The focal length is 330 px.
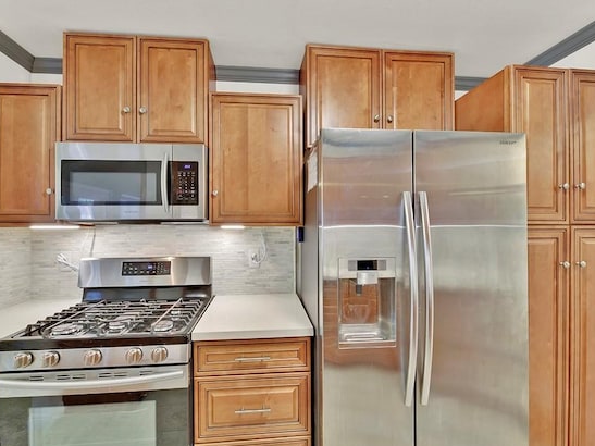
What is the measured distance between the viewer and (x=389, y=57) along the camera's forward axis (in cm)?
200

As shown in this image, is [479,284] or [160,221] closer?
[479,284]

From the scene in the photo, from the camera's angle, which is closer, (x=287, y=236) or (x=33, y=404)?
(x=33, y=404)

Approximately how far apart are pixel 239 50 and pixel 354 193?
126 centimetres

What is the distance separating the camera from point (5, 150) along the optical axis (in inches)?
68.8

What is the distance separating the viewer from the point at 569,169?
171 centimetres

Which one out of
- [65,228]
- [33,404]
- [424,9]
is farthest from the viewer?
[65,228]

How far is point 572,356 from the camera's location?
5.55 ft

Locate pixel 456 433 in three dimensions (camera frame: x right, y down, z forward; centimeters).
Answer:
(70, 93, 150)

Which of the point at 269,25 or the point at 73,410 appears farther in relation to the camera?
the point at 269,25

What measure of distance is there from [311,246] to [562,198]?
1263mm

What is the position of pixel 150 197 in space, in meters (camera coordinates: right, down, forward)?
(-0.79, -0.14, 1.78)

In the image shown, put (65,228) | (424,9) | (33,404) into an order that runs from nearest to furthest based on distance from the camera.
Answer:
(33,404)
(424,9)
(65,228)

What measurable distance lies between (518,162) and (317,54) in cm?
121

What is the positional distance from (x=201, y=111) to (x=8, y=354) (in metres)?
1.45

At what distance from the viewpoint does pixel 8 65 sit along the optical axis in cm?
188

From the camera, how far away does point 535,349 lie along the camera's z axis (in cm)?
166

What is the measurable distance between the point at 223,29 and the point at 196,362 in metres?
1.73

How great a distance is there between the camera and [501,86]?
1699 mm

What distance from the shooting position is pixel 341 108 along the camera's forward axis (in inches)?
76.8

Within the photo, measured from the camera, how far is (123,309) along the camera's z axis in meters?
1.89

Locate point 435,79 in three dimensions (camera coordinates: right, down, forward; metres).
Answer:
(0.83, -0.86, 2.04)

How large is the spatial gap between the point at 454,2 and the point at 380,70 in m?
0.47
